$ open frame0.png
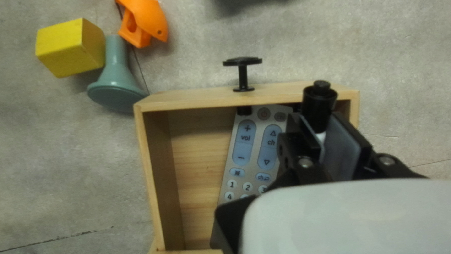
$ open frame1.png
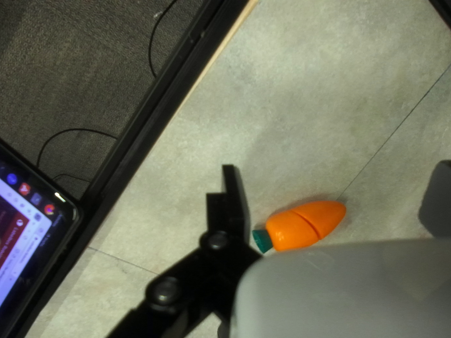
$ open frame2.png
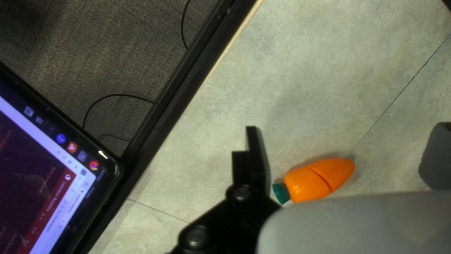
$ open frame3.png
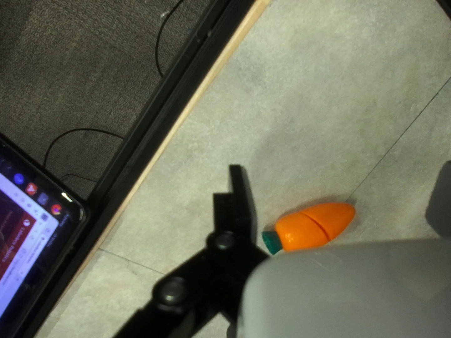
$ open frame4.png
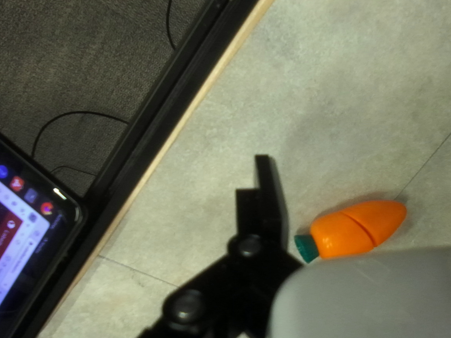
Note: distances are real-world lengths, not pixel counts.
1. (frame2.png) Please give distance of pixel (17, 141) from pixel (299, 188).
approximately 0.242 meters
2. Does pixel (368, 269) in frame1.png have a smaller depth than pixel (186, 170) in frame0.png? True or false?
true
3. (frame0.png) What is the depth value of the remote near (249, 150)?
approximately 0.234 meters
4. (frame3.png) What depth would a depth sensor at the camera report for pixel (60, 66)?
approximately 0.933 meters
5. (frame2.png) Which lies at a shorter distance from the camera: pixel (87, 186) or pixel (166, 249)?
pixel (87, 186)
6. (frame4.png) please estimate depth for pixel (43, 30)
approximately 0.945 meters
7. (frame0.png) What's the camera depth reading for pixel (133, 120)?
approximately 0.267 meters
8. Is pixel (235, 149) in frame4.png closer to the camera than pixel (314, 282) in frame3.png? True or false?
false
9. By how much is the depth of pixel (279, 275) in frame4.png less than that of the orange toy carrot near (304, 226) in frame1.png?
0.177 meters
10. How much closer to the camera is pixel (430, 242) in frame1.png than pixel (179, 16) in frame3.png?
0.863 meters
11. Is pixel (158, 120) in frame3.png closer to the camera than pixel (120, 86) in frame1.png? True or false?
true
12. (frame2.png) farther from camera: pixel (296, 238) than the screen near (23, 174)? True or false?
false
